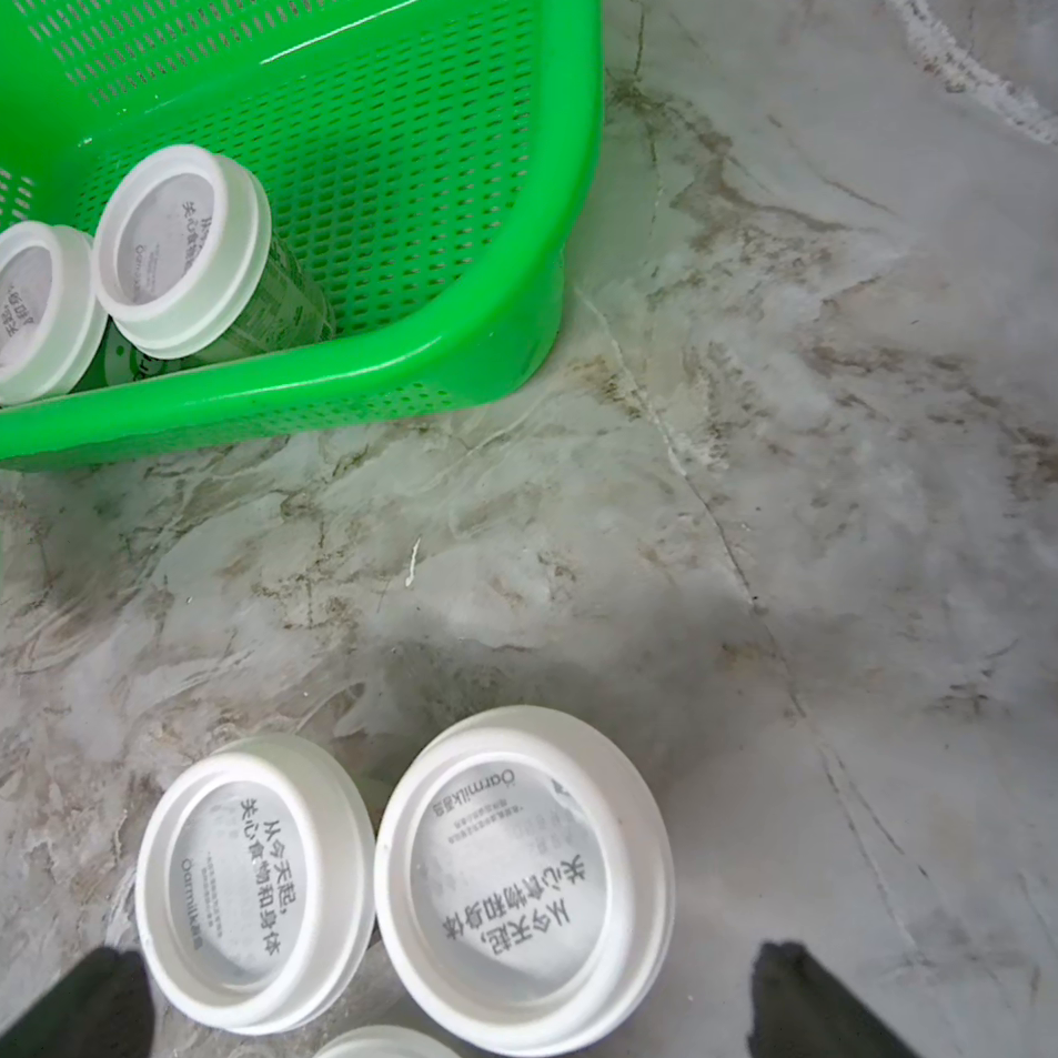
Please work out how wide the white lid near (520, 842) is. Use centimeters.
6.9 cm

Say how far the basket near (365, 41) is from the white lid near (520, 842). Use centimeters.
35.3 cm

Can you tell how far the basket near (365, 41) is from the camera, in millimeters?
362 mm

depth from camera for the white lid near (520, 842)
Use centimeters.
17.8 cm

